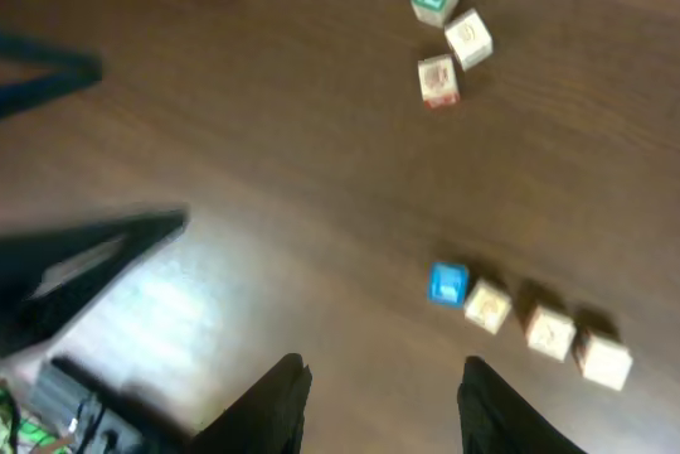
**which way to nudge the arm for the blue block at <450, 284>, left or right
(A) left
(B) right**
(B) right

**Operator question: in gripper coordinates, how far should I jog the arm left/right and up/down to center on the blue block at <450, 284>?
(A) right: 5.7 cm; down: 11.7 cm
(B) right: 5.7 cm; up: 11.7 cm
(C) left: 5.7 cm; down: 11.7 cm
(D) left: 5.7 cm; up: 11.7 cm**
(A) right: 5.7 cm; down: 11.7 cm

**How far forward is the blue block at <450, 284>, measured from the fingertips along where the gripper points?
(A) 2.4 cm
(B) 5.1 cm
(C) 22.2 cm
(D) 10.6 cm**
(C) 22.2 cm

